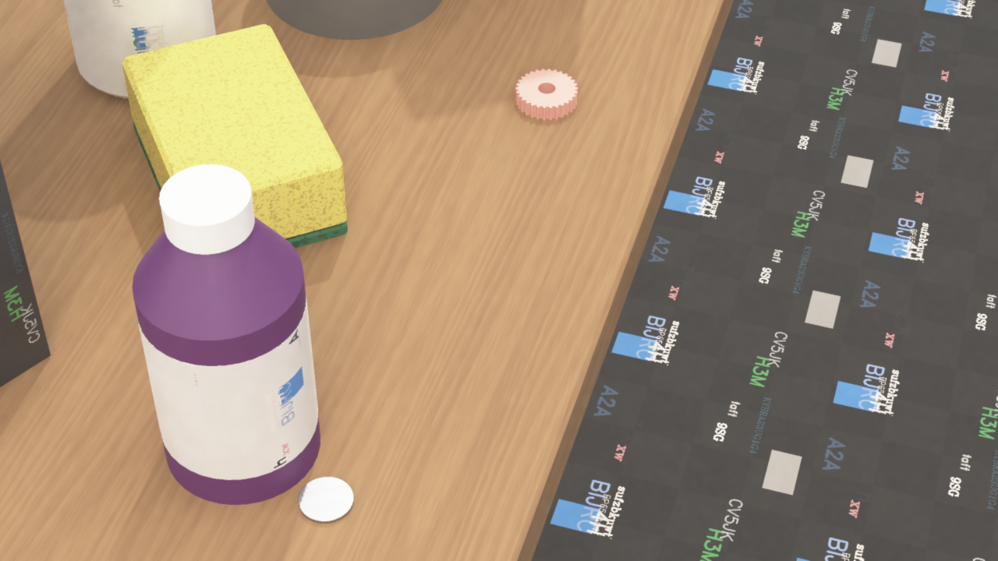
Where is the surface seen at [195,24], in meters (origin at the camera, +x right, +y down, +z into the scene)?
(-0.138, -0.116, 0.805)

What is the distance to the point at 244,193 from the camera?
0.58 meters

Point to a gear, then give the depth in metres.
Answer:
(546, 94), 0.813 metres

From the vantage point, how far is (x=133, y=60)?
776mm

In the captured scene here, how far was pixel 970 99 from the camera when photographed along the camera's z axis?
6.174 feet

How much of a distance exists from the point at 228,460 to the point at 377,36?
28.7cm

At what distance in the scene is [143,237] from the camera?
2.479 feet

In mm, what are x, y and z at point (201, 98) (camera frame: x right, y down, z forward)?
(-127, -78, 758)

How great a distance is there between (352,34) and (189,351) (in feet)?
0.96

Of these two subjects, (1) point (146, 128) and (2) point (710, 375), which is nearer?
(1) point (146, 128)

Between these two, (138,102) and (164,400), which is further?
(138,102)

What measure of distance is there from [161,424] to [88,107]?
0.741 feet

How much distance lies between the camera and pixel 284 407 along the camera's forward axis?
62.9 centimetres

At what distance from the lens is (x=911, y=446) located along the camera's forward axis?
154.4cm

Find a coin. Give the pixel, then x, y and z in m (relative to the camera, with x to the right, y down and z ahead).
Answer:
[326,500], at (-0.064, 0.081, 0.654)

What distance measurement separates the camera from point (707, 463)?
5.021 feet

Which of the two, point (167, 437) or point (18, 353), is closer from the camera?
point (167, 437)

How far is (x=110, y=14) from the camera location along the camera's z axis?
0.78 meters

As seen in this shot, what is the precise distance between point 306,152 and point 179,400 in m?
0.15
